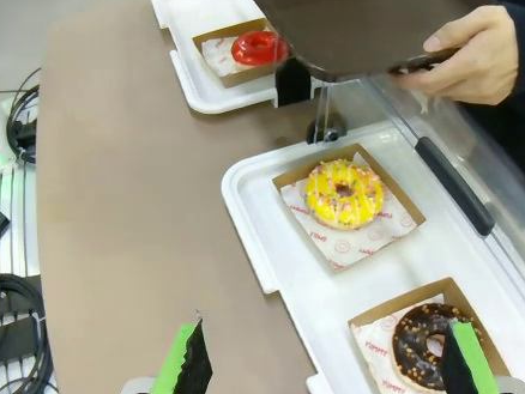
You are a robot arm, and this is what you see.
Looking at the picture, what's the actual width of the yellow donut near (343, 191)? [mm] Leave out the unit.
94
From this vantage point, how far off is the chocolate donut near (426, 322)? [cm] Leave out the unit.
42.1
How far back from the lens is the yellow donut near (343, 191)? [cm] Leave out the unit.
51.1
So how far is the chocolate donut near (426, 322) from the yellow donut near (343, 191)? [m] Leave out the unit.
0.182
